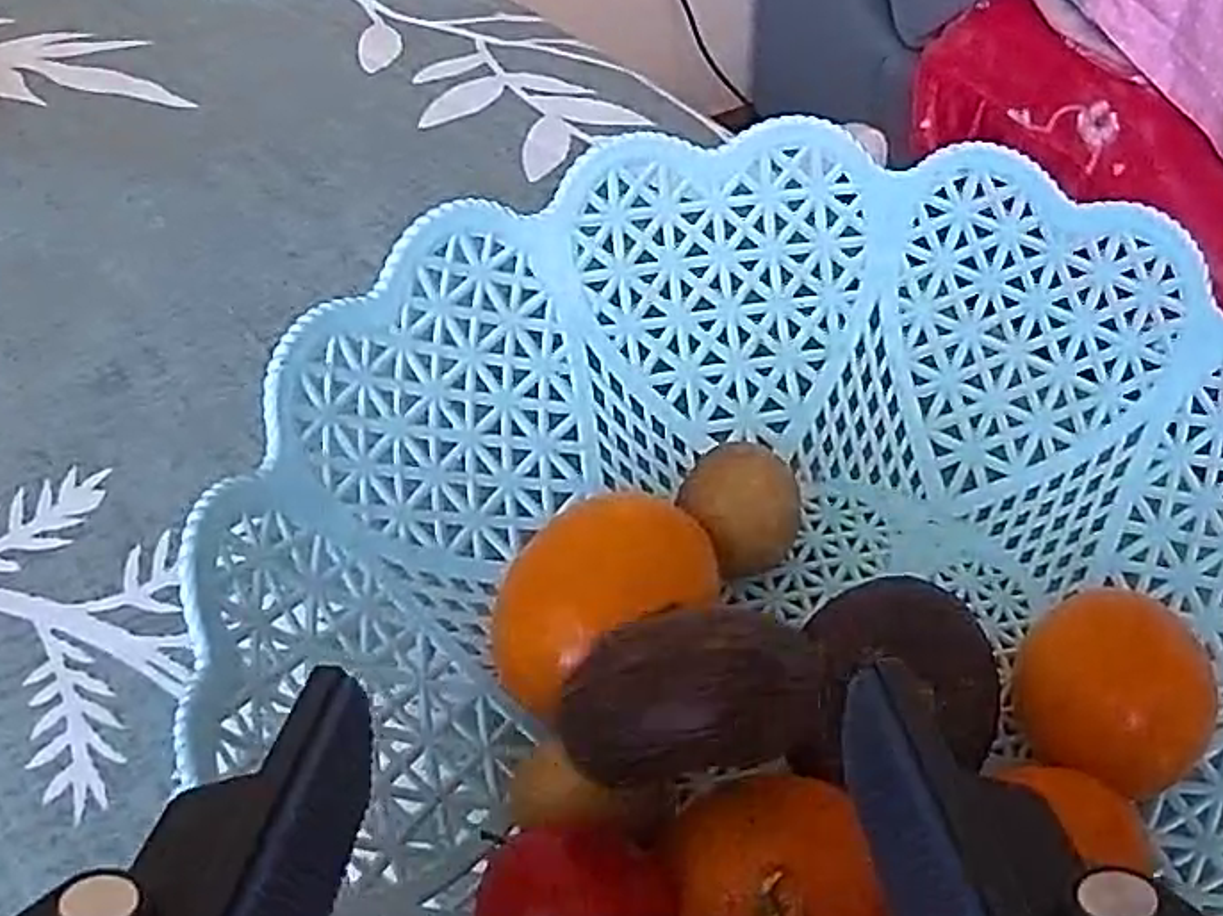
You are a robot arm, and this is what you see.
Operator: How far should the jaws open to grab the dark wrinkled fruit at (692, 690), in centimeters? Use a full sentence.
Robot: A gripper closing on the dark wrinkled fruit at (692, 690) needs an opening of about 2.4cm.
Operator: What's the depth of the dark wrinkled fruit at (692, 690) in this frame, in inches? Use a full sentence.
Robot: Looking through the camera, the dark wrinkled fruit at (692, 690) is about 5.9in away.
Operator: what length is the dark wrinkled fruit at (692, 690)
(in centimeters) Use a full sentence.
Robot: End to end, the dark wrinkled fruit at (692, 690) spans about 3.9cm.
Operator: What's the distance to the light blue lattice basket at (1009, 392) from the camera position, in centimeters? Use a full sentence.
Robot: The range from the camera to the light blue lattice basket at (1009, 392) is 22.9cm.
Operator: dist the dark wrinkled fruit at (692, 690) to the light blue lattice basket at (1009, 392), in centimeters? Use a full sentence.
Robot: The 3D distance between the dark wrinkled fruit at (692, 690) and the light blue lattice basket at (1009, 392) comes to 11.8cm.
